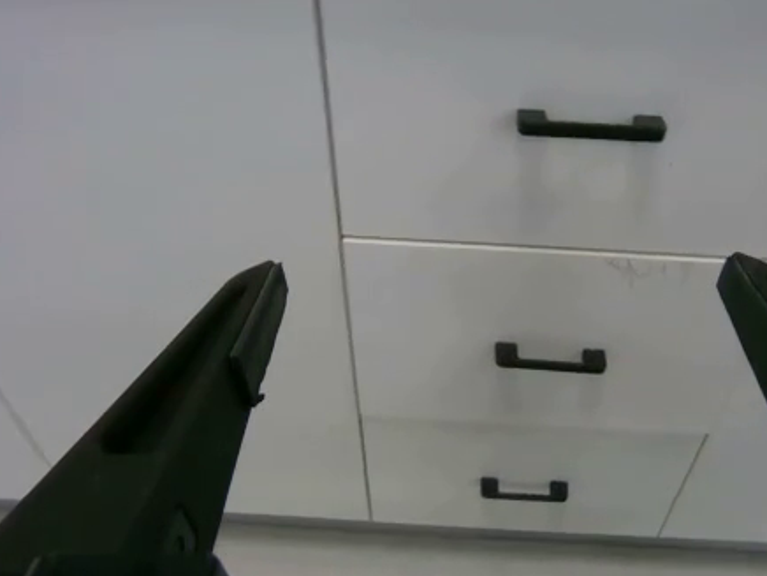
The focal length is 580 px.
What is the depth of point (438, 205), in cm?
43.4
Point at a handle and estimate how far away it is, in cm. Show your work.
Location: (644, 129)
Edge pixels: (517, 122), (665, 129)
Size in the image = √((665 − 517)² + (129 − 122)²) = 148 px
Real size ≈ 9.9 cm
Depth = focal length × real size / size in the image = 580 × 9.9 / 148 = 38.8 cm
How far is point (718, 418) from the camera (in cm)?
57.4
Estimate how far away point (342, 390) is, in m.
0.559
